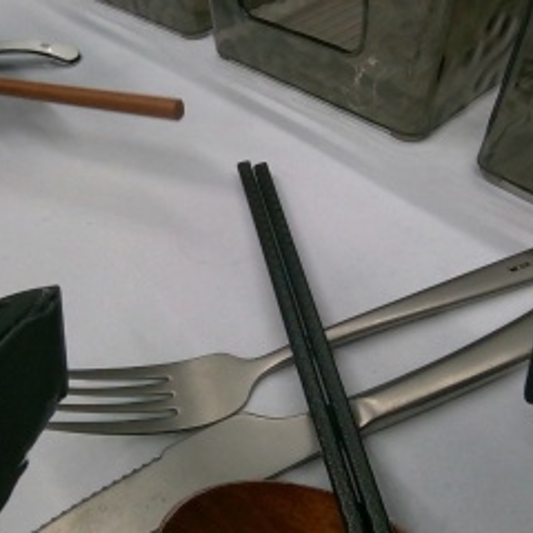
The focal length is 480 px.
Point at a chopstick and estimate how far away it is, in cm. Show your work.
Location: (329, 407)
Edges: (294, 354), (328, 342)
Apparent size = sqrt((328 - 294)^2 + (354 - 342)^2) = 36 px
Actual size: about 1.1 cm
Depth = focal length * actual size / apparent size = 480 * 1.1 / 36 = 14.7 cm
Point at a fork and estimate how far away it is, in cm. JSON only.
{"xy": [189, 394], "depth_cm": 14.8}
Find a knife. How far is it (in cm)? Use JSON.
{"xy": [252, 447], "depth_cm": 13.5}
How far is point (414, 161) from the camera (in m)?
0.212
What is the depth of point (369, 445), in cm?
13.3
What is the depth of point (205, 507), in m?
0.114
